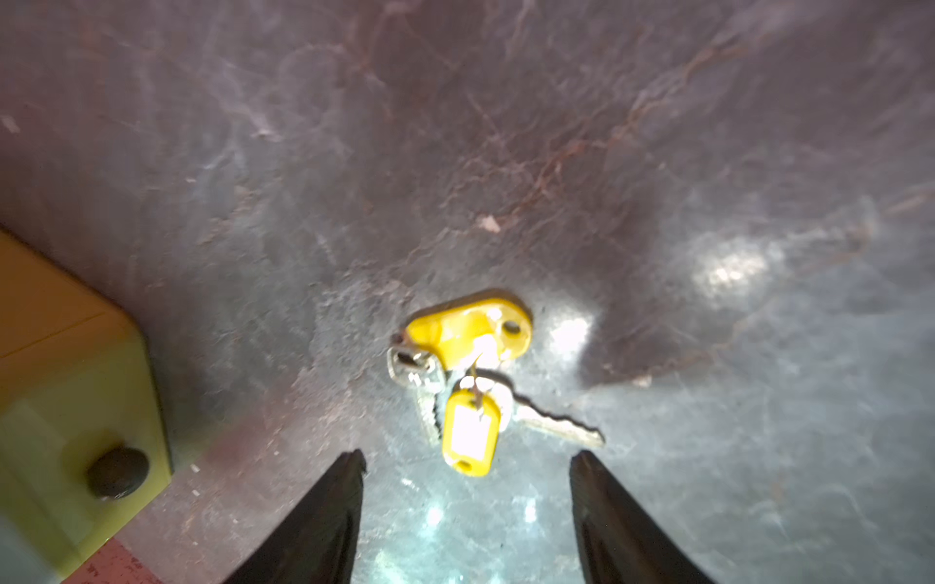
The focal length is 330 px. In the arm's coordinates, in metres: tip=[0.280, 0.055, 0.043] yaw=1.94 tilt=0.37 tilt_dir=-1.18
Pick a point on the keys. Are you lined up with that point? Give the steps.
Keys: at (468, 394)
Where the gripper would land: (494, 394)
Offset right in the picture ≈ -0.009 m
Offset up in the picture ≈ -0.002 m
Picture right, in the arm's axes = (cos(yaw), sin(yaw)) = (cos(1.94), sin(1.94)) = (-0.361, 0.933)
Picture up, in the arm's axes = (-sin(yaw), cos(yaw)) = (-0.933, -0.361)
Move = offset right × picture right + offset up × picture up = -0.009 × (-0.361, 0.933) + (-0.002) × (-0.933, -0.361) = (0.005, -0.008) m
Target = tip + move = (0.280, 0.055) + (0.005, -0.008) = (0.285, 0.047) m
Distance to move = √(0.005² + (-0.008)²) = 0.009 m
Lined up (within 0.02 m)? 0.009 < 0.02, so yes
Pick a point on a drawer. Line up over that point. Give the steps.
Drawer: at (76, 354)
Where the gripper would land: (494, 394)
Offset right in the picture ≈ -0.214 m
Offset up in the picture ≈ -0.019 m, ignoring height (the point only appears above the landing spot because of the viewpoint)
Picture right, in the arm's axes = (cos(yaw), sin(yaw)) = (cos(1.94), sin(1.94)) = (-0.361, 0.933)
Picture up, in the arm's axes = (-sin(yaw), cos(yaw)) = (-0.933, -0.361)
Move = offset right × picture right + offset up × picture up = -0.214 × (-0.361, 0.933) + (-0.019) × (-0.933, -0.361) = (0.095, -0.193) m
Target = tip + move = (0.280, 0.055) + (0.095, -0.193) = (0.375, -0.138) m
Distance to move = √(0.095² + (-0.193)²) = 0.215 m
Lined up before moving (within 0.02 m)? 0.215 ≥ 0.02, so no
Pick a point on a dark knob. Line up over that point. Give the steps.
Dark knob: at (117, 473)
Where the gripper would land: (494, 394)
Offset right in the picture ≈ -0.230 m
Offset up in the picture ≈ -0.105 m
Picture right, in the arm's axes = (cos(yaw), sin(yaw)) = (cos(1.94), sin(1.94)) = (-0.361, 0.933)
Picture up, in the arm's axes = (-sin(yaw), cos(yaw)) = (-0.933, -0.361)
Move = offset right × picture right + offset up × picture up = -0.230 × (-0.361, 0.933) + (-0.105) × (-0.933, -0.361) = (0.181, -0.177) m
Target = tip + move = (0.280, 0.055) + (0.181, -0.177) = (0.461, -0.122) m
Distance to move = √(0.181² + (-0.177)²) = 0.253 m
Lined up before moving (within 0.02 m)? 0.253 ≥ 0.02, so no
